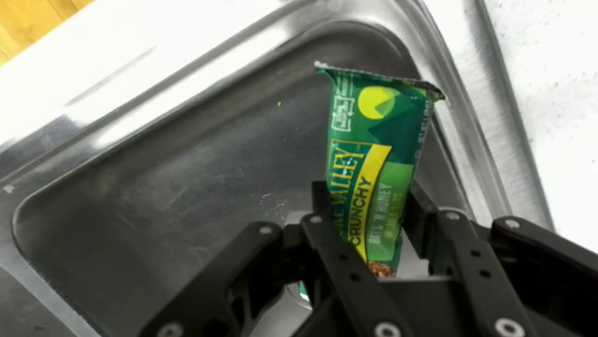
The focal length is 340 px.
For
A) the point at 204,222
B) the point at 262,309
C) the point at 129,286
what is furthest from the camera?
the point at 204,222

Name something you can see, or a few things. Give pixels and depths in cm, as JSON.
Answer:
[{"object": "green sachet", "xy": [373, 154], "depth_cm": 14.0}]

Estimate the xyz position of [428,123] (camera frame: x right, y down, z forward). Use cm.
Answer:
(5.0, -1.8, 13.6)

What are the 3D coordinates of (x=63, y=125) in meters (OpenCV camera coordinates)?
(-0.176, -0.033, 0.255)

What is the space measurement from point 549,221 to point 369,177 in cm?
20.8

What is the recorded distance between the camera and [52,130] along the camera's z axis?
10.09 inches

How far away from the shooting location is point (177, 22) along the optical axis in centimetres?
22.8

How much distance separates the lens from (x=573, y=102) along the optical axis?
237 millimetres

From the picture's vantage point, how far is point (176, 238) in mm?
426

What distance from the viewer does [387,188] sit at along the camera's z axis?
14.5cm

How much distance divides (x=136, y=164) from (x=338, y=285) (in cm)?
35.9

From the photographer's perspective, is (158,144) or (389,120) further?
(158,144)

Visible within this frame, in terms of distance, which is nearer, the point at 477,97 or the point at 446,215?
the point at 446,215

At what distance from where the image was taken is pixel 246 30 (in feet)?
0.766

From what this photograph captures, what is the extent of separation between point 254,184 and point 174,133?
0.104 meters

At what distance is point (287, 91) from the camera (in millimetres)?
352

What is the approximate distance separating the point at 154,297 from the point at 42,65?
0.904 ft

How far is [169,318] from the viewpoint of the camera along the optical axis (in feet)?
0.274
